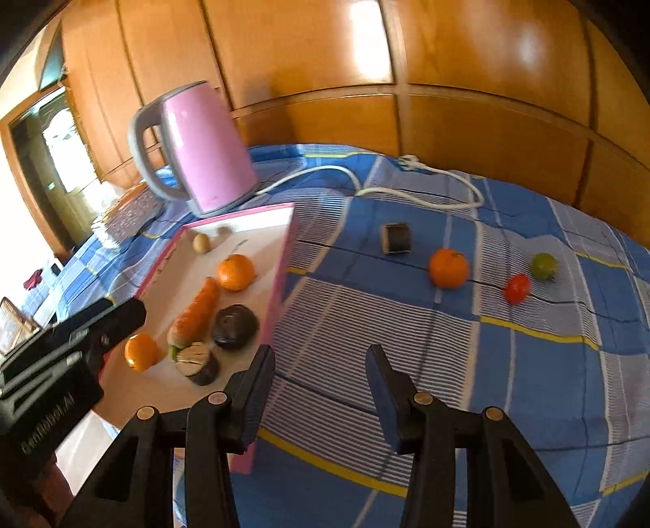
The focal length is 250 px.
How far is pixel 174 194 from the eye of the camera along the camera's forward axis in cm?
33.9

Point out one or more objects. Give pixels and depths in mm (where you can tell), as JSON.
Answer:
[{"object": "pink-rimmed tray", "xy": [280, 280], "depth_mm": 229}, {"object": "red fruit", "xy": [516, 288], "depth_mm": 175}, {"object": "green fruit", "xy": [544, 266]}]

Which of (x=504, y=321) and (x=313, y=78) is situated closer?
(x=504, y=321)

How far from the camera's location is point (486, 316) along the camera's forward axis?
186 mm

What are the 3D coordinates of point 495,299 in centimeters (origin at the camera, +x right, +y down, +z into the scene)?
(16.8, 1.6, 19.5)

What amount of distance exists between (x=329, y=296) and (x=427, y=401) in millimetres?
163

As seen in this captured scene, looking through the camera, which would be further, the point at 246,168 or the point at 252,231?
the point at 246,168

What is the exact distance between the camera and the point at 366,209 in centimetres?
29.7

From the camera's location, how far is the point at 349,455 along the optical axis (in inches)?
5.23

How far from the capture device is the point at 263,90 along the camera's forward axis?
15.73 inches

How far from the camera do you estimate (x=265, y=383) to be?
92 mm

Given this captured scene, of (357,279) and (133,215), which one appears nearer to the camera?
(357,279)

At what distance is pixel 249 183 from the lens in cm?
39.7

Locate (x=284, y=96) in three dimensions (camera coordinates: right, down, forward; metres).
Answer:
(-0.071, -0.380, 0.401)

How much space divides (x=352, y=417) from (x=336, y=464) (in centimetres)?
3.5

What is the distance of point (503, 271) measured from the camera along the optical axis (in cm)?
21.2

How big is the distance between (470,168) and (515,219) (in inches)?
6.02

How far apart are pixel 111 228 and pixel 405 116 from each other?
0.628m
